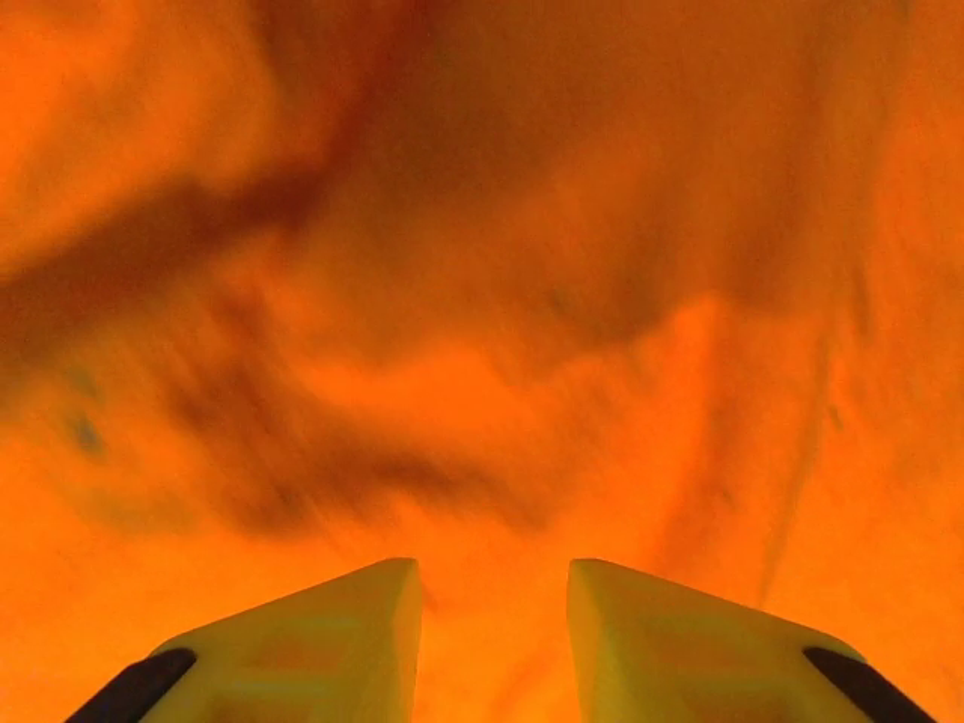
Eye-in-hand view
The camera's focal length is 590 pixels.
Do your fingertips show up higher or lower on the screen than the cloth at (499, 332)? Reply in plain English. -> The fingertips are lower in the photo.
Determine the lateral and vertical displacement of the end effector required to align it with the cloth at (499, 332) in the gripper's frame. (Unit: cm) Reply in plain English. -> The in-plane displacement between the gripper axis and the cloth at (499, 332) amounts to 0.2 cm to the right and 2.4 cm up.
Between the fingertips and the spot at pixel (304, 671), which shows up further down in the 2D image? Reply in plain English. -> In the 2D image, the spot at pixel (304, 671) appears further down.
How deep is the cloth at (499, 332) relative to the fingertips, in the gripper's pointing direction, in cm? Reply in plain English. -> Along the tool axis, the cloth at (499, 332) sits beyond the tool tip by 4.5 cm.
